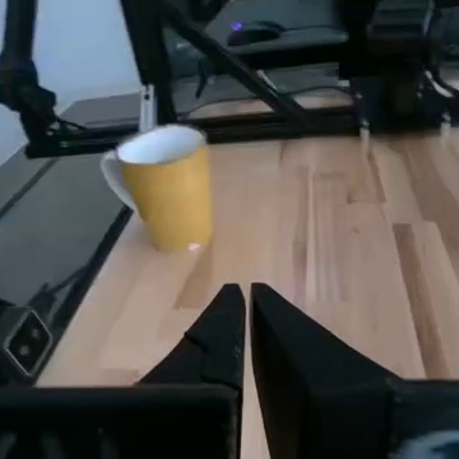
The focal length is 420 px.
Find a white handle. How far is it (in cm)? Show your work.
Location: (111, 165)
Opposite edges: (106, 153), (123, 203)
Apparent span = √((123 - 106)² + (203 - 153)²) = 53 px
True span ≈ 5.9 cm
Distance = focal length · true span / apparent span = 420 · 5.9 / 53 = 46.8 cm
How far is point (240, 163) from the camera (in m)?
0.613
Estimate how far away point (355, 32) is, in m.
0.823
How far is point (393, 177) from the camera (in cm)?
51.6
